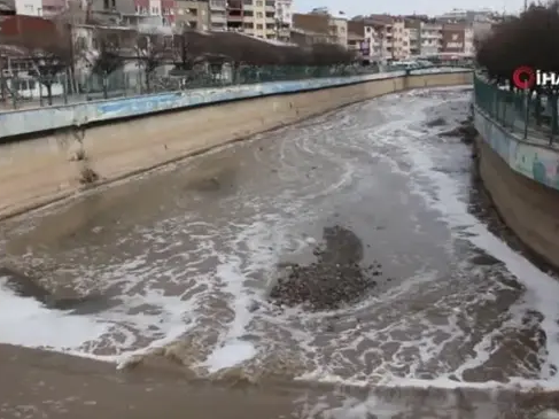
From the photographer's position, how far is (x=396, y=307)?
13552 mm

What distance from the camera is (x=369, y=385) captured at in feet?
34.6

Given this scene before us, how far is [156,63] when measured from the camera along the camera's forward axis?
51516 mm

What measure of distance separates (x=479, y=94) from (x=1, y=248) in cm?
2097

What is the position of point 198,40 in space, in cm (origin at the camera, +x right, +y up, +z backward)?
(-792, 1639, -7712)

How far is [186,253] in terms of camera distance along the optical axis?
58.8 ft

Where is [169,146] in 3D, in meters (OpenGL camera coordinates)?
(-4.85, 2.78, -34.96)

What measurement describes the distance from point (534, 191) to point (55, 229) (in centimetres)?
1203

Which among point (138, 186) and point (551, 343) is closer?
point (551, 343)

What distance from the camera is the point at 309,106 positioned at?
194ft

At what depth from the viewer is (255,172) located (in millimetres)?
30311

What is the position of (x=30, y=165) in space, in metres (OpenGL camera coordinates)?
(-7.88, 1.38, -25.08)

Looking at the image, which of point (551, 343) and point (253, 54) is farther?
point (253, 54)

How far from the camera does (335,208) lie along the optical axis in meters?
22.5

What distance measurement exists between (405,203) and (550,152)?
25.0 ft

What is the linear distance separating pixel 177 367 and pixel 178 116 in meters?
26.8

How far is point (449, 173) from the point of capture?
27.9 meters

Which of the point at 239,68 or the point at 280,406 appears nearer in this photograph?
the point at 280,406

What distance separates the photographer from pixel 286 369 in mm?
11060

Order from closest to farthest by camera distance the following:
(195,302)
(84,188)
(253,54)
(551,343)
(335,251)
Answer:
(551,343) < (195,302) < (335,251) < (84,188) < (253,54)

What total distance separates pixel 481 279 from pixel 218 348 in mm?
5777

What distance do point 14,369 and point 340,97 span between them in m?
58.7

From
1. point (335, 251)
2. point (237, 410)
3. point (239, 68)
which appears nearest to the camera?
point (237, 410)
